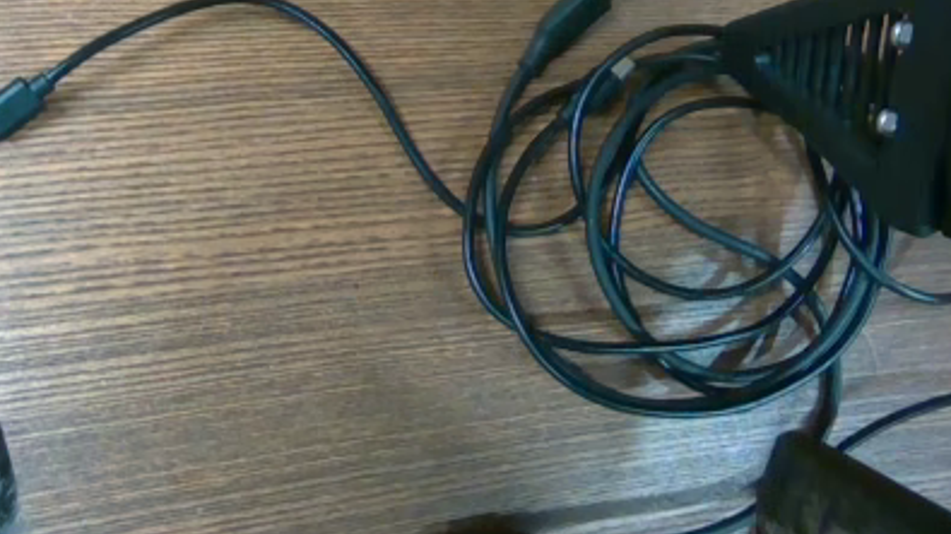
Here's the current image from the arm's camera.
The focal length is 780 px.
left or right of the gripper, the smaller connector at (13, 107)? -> left
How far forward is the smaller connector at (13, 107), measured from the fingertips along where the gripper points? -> 127 mm
